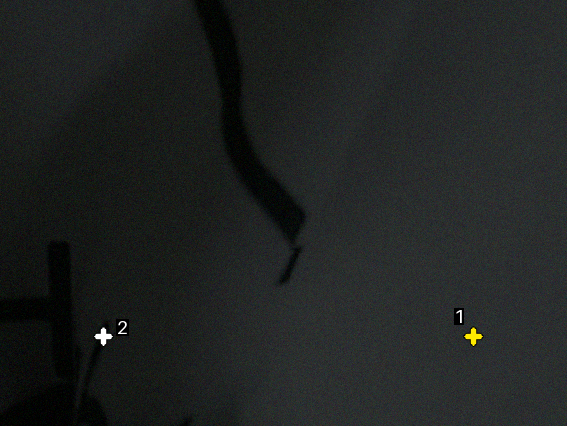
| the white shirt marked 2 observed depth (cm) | 12.5 |
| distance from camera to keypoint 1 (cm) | 14.2 |
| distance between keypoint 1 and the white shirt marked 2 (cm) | 5.6 |
